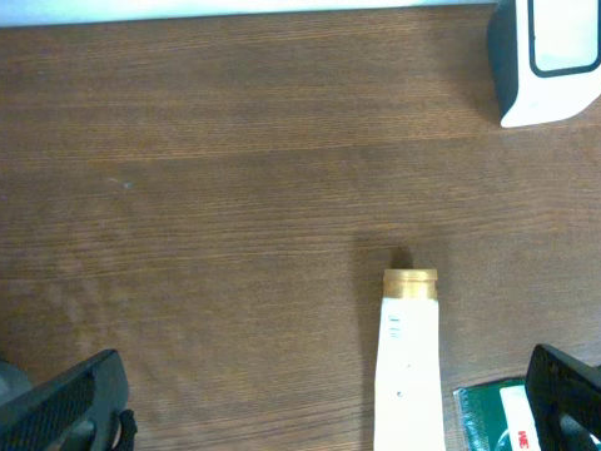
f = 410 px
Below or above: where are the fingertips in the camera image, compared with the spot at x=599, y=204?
Below.
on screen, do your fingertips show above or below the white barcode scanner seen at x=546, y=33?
Below.
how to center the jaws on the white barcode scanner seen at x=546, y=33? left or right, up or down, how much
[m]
0.192 m right, then 0.069 m up.
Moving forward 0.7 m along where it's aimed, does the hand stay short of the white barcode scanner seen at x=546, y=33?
No.
